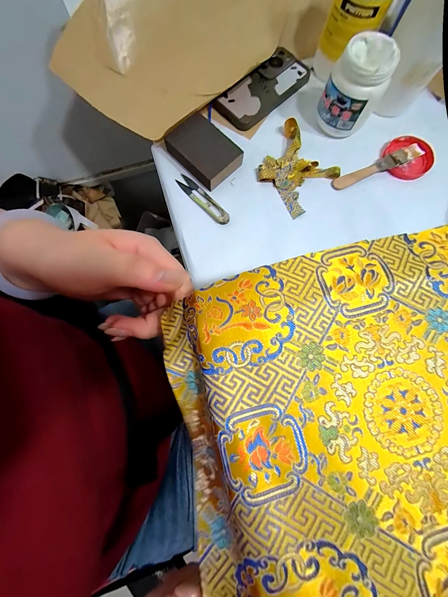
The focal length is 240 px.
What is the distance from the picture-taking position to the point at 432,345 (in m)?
0.14

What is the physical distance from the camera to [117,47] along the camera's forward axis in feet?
1.21

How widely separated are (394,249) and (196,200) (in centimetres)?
27.4

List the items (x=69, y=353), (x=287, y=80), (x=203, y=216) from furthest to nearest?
(x=287, y=80), (x=203, y=216), (x=69, y=353)

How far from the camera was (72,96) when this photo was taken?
459 millimetres

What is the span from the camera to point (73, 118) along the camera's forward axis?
0.52 meters

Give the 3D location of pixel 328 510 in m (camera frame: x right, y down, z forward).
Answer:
(0.050, 0.102, 0.116)

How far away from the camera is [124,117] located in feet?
1.48

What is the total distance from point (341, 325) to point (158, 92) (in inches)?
19.53

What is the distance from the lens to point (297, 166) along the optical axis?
1.182 feet

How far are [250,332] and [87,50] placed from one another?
50.5 centimetres

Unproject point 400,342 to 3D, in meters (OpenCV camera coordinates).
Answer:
(0.099, 0.025, 0.134)

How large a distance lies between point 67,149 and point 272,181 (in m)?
0.56

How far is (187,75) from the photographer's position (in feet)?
1.38

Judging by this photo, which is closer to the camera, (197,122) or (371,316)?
(371,316)

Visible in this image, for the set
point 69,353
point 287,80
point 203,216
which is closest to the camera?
point 69,353

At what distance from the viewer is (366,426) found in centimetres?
12.5

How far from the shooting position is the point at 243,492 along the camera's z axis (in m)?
0.12

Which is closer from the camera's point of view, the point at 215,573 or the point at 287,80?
the point at 215,573

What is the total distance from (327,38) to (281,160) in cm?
20.1

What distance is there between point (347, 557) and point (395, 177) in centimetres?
44.6

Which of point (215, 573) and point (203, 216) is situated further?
point (203, 216)

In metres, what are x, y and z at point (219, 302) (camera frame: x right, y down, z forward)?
(-0.003, 0.002, 0.142)
